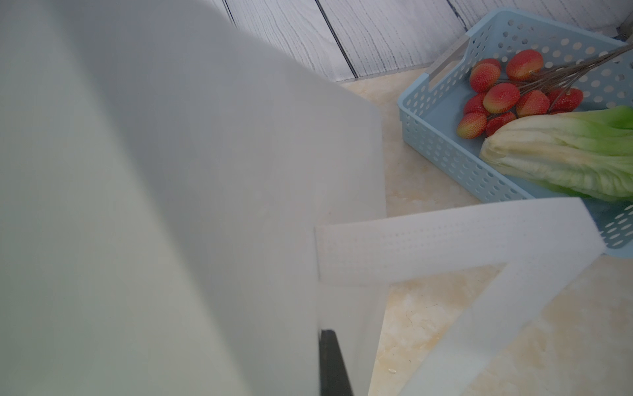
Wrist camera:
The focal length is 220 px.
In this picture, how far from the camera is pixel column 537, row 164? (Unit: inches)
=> ~10.5 in
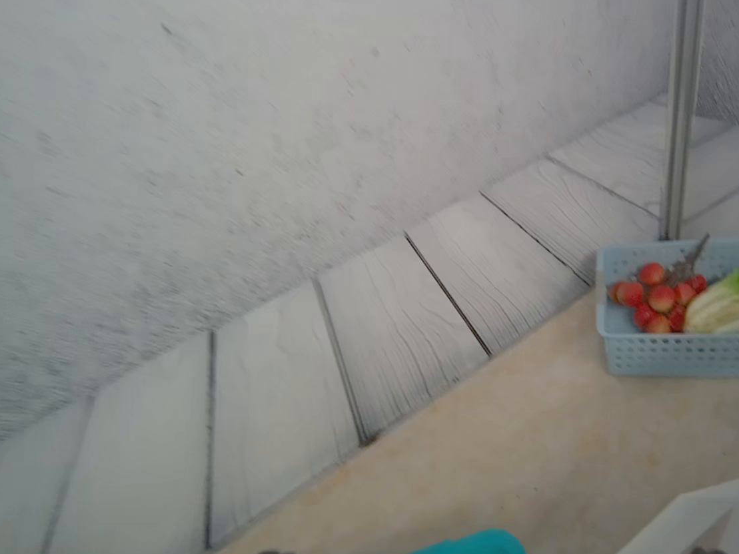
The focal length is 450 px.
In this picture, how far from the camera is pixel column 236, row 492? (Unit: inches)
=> ~23.0 in
